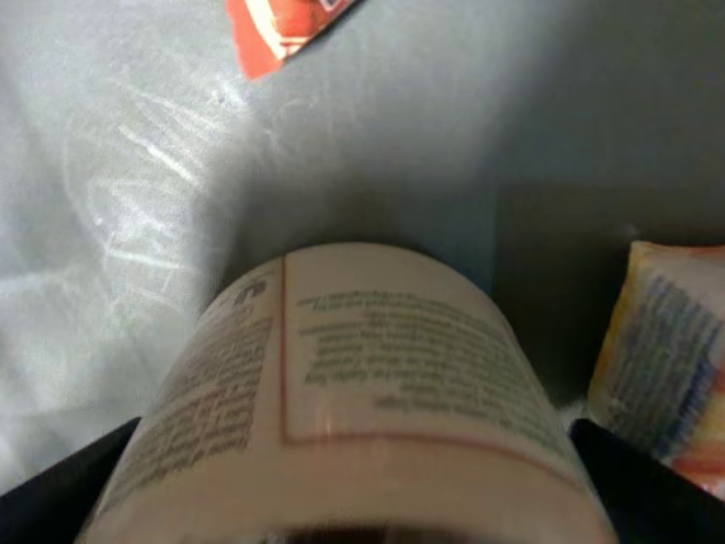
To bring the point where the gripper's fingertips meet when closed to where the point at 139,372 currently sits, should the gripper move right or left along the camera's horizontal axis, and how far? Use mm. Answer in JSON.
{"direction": "left", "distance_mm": 47}

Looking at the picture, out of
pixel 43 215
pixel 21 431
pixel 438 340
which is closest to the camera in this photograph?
pixel 438 340

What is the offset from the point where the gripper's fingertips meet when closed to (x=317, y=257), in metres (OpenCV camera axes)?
(-0.006, -0.036, -0.008)

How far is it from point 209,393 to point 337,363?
1.8cm

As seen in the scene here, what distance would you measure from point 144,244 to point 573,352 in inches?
3.52

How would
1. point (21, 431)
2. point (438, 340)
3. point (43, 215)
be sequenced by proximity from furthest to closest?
point (21, 431)
point (43, 215)
point (438, 340)

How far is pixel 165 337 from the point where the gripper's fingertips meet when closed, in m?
0.045

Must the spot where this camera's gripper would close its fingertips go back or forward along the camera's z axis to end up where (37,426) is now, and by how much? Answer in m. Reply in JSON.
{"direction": "forward", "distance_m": 0.018}

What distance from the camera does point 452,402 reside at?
2.35 inches

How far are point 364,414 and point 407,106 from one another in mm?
52

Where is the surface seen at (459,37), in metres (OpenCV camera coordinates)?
(0.015, -0.037, 0.077)

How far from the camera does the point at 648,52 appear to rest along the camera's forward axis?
78 mm

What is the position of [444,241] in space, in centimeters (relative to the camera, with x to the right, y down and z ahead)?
(1.5, -0.6, 9.2)

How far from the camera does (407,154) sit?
0.280 feet

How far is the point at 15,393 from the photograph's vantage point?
0.356 ft

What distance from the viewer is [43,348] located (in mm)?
103

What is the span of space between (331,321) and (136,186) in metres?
0.046

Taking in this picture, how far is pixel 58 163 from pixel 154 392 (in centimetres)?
5.2

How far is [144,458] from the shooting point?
2.38 inches

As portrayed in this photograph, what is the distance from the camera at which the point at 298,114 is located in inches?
3.25

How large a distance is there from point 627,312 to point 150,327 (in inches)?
3.64

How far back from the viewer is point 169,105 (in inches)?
3.22

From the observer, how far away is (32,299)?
0.322 ft

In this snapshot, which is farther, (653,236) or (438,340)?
(653,236)

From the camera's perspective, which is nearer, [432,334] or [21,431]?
[432,334]

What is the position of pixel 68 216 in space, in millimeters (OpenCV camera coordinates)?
(-55, -10, 90)
